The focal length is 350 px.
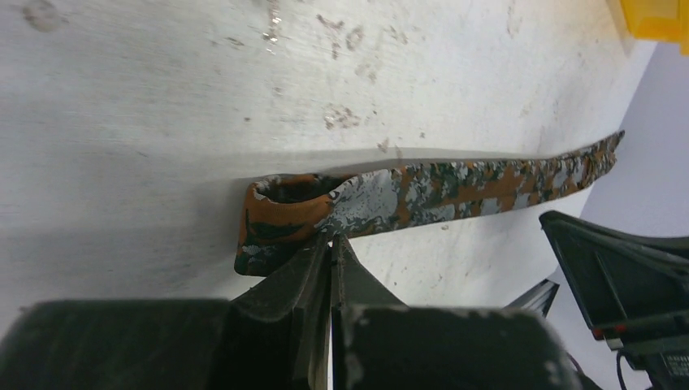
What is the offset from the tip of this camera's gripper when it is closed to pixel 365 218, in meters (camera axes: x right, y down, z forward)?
(0.016, -0.007, 0.024)

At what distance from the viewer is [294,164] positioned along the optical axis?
0.479 feet

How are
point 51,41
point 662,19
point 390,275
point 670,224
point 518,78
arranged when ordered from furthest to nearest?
point 670,224, point 662,19, point 518,78, point 390,275, point 51,41

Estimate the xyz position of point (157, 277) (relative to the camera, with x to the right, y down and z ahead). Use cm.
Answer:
(-6.5, 2.7, 12.3)

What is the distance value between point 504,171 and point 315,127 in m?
0.191

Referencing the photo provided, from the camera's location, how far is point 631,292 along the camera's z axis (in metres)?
0.245

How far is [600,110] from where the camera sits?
0.454 metres

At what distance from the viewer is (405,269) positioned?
0.246m

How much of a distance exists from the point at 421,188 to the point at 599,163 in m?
0.453

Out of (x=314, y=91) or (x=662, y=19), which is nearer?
(x=314, y=91)

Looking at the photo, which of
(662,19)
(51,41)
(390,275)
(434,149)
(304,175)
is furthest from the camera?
(662,19)

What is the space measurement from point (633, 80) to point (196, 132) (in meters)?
0.653

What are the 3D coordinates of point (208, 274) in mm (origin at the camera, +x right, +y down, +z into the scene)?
(-52, 29, 137)

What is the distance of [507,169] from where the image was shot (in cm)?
27.8

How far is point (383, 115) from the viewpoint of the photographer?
0.567ft

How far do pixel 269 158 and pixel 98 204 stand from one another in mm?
58

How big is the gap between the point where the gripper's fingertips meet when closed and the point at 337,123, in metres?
0.051

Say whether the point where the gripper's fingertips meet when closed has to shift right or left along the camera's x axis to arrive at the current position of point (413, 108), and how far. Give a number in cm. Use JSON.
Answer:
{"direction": "right", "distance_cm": 4.2}

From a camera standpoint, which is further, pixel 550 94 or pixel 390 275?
pixel 550 94

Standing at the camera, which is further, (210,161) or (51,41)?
(210,161)

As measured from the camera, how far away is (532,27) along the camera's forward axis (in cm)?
24.3

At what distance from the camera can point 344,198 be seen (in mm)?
155

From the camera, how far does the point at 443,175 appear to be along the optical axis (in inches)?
8.45

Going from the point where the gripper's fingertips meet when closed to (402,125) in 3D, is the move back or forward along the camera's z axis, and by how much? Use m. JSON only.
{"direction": "forward", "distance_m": 0.036}

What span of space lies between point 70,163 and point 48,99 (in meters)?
0.017

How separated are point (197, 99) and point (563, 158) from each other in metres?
0.406

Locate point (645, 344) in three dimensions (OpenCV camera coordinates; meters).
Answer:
(0.211, 0.101, 0.242)
